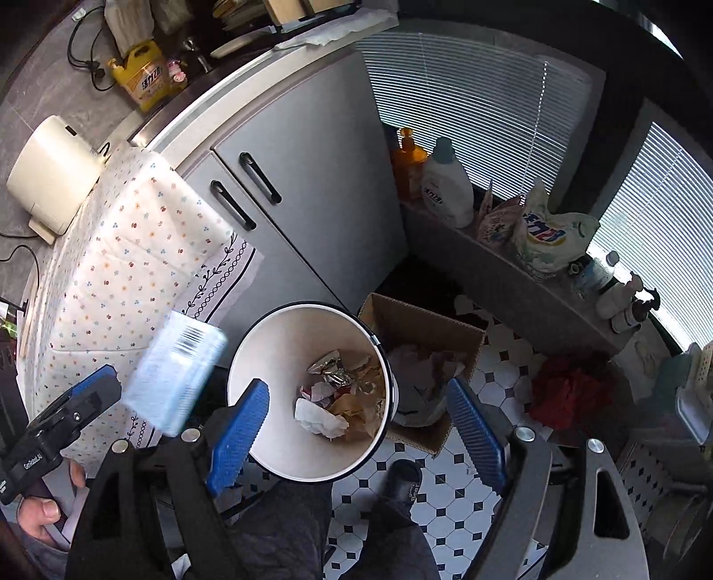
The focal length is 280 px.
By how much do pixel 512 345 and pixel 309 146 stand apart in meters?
0.93

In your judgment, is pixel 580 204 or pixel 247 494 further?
pixel 247 494

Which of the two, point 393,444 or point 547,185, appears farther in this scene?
point 393,444

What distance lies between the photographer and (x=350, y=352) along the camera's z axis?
1.743ft

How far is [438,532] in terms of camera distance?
2.368ft

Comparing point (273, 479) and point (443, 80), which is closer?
point (443, 80)

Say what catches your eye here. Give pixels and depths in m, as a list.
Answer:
- red cloth (570, 393): 0.611 m
- cardboard box (424, 330): 0.657 m

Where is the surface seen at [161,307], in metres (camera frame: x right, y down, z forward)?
(-0.306, 0.003, 0.351)

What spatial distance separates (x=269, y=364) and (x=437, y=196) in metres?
0.56

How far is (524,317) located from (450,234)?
37.3cm

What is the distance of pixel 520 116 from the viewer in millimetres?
382

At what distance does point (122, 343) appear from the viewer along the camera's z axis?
0.31 metres

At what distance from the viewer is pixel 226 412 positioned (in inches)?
3.31

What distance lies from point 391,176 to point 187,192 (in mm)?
524

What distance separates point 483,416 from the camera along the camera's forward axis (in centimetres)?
7.8

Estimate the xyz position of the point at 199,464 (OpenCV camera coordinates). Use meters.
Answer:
(-0.045, 0.045, 0.060)

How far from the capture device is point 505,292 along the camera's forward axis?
0.76 m

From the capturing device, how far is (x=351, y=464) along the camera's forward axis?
29.1 cm
